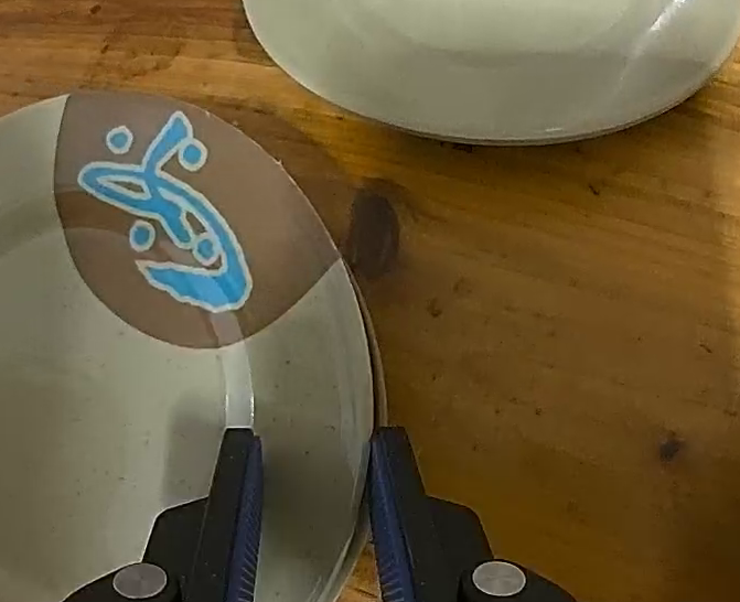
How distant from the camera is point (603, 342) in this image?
146 mm

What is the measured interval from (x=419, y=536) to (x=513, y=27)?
0.449ft

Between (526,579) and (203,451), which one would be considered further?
(203,451)

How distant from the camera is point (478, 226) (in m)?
0.161

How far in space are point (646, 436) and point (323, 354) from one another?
2.85 inches

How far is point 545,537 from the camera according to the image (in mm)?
134

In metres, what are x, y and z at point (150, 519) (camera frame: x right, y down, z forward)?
(-0.046, 0.047, 0.134)

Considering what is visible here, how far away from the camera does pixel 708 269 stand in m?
0.146

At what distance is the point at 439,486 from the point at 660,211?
83 millimetres

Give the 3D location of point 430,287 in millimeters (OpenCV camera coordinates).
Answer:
(14, -3, 159)

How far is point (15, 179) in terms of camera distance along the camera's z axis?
0.151 meters

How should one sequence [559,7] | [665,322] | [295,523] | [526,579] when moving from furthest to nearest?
[559,7], [665,322], [295,523], [526,579]

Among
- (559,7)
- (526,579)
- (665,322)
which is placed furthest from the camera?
(559,7)

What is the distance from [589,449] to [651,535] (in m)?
0.024

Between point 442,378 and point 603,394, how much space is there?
3.6 cm

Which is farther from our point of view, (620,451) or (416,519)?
(620,451)

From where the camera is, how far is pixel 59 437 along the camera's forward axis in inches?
5.64

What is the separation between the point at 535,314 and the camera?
151 mm

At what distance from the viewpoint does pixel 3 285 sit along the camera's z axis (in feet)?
0.500

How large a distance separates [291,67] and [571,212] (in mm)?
78

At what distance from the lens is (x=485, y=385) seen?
0.148 metres

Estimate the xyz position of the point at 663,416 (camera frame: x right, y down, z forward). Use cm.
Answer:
(6.4, 2.5, 13.8)
